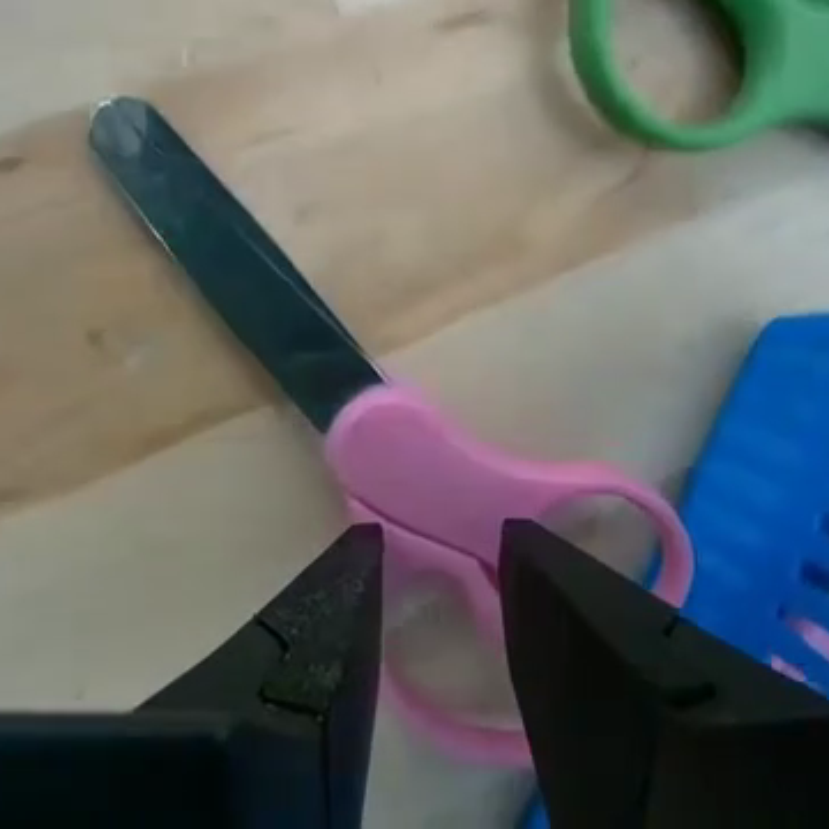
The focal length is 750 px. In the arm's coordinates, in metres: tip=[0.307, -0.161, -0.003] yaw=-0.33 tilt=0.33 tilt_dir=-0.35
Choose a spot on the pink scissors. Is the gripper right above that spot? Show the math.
Pink scissors: pixel (390, 464)
Spot straight below the gripper: (421, 526)
Offset right in the picture ≈ -0.005 m
Offset up in the picture ≈ 0.011 m
Picture right, in the arm's axes = (cos(yaw), sin(yaw)) = (cos(-0.33), sin(-0.33)) = (0.946, -0.324)
Picture up, in the arm's axes = (-sin(yaw), cos(yaw)) = (0.324, 0.946)
Move = offset right × picture right + offset up × picture up = -0.005 × (0.946, -0.324) + 0.011 × (0.324, 0.946) = (-0.001, 0.012) m
Goal = tip + move = (0.307, -0.161) + (-0.001, 0.012) = (0.306, -0.149) m
Distance to move = √((-0.001)² + 0.012²) = 0.012 m
Lined up (within 0.02 m)? 0.012 < 0.02, so yes
